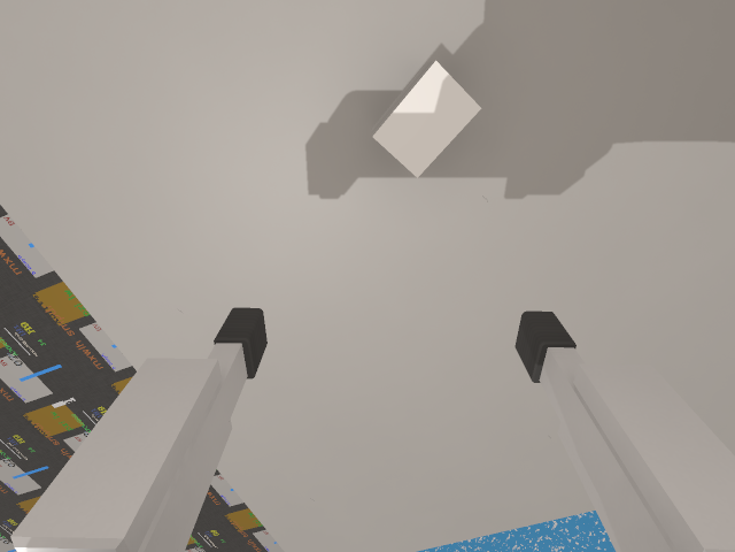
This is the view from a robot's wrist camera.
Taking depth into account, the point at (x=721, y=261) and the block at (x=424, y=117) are 19.3 cm apart.
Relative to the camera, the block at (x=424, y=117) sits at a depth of 16.7 cm.
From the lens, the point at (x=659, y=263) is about 22.8 cm away.
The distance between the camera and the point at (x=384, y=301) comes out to 23.9 cm.
